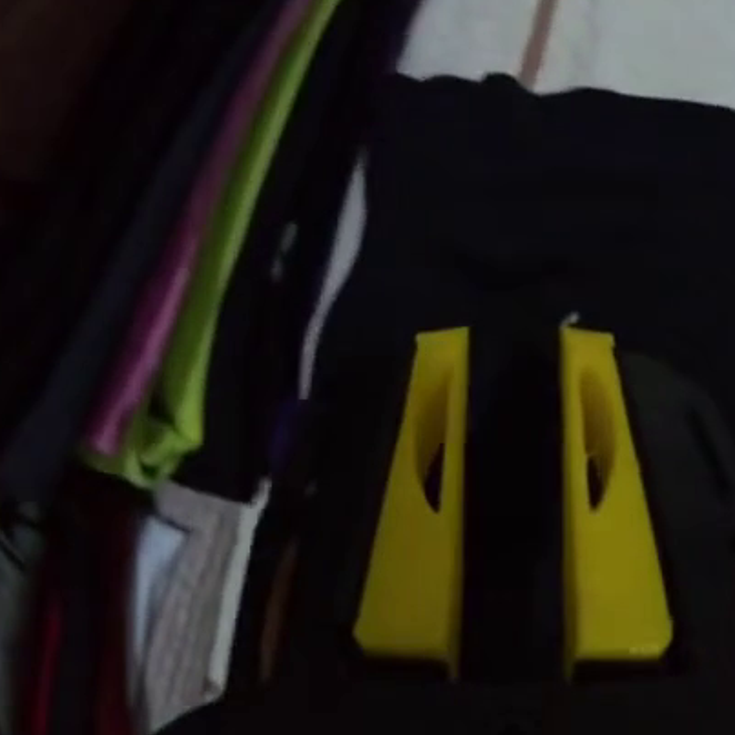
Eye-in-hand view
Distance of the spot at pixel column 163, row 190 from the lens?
178 millimeters

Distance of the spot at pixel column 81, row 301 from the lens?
164 millimeters

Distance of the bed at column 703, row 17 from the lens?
253 millimeters

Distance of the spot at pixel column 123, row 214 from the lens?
168 millimeters

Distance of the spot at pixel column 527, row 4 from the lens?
300 millimeters

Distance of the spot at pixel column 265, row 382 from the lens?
280 millimeters

